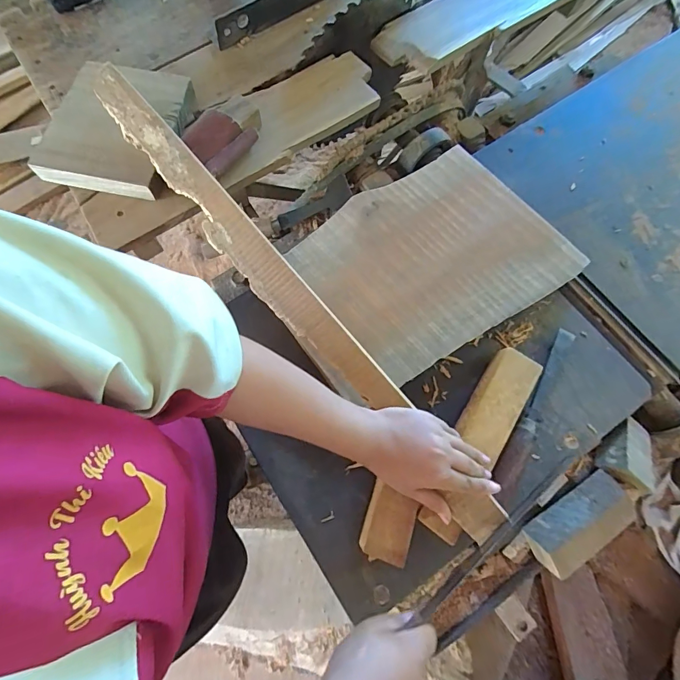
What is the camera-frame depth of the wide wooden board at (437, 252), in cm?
53.6
